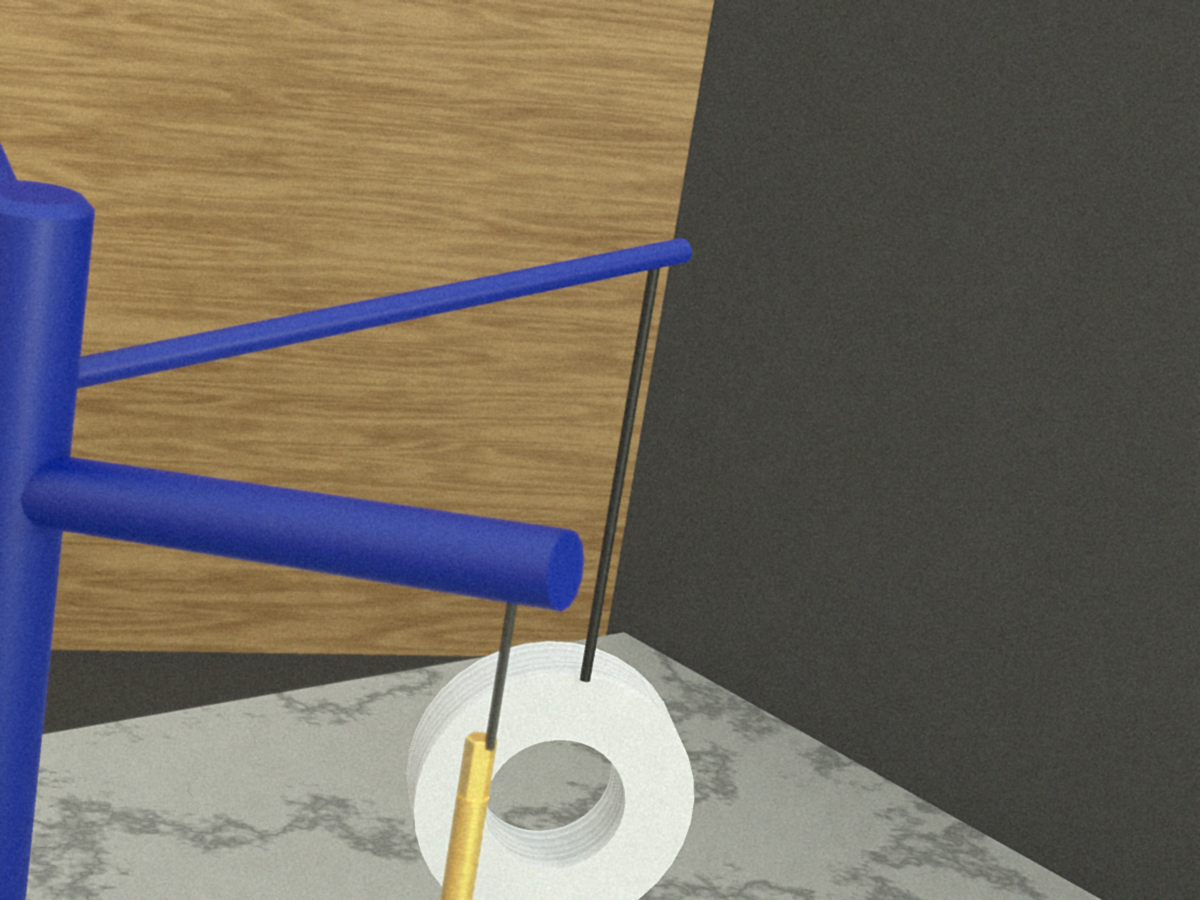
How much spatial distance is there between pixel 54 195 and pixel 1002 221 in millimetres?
678

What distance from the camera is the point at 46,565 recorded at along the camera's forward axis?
1.391ft

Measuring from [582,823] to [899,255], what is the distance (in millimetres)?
541

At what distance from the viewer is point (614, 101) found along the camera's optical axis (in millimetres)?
2698

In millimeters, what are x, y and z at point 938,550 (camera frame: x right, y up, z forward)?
(145, -43, 1076)

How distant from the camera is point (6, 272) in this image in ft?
1.324

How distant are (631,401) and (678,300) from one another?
65.3cm

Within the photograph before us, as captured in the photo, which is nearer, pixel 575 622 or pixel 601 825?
pixel 601 825

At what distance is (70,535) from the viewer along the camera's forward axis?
8.716 feet

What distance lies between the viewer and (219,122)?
8.411 feet

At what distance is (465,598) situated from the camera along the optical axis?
2836 mm

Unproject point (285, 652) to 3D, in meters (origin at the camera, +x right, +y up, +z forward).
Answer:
(-0.350, -0.225, 2.784)

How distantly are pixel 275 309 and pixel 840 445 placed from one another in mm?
1607

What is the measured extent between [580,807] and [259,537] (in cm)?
65.1

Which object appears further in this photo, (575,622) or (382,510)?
(575,622)

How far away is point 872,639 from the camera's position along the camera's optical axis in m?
1.109

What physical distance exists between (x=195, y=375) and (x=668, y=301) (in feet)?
5.009

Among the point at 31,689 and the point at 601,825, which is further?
the point at 601,825

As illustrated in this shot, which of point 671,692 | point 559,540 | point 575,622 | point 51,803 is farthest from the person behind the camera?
point 575,622

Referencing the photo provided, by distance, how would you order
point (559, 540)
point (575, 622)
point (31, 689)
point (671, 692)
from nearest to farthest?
point (559, 540) < point (31, 689) < point (671, 692) < point (575, 622)

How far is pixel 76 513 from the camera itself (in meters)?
0.411

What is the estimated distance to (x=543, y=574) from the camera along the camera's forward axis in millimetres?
374

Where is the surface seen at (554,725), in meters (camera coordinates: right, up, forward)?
(-0.010, -0.061, 0.556)
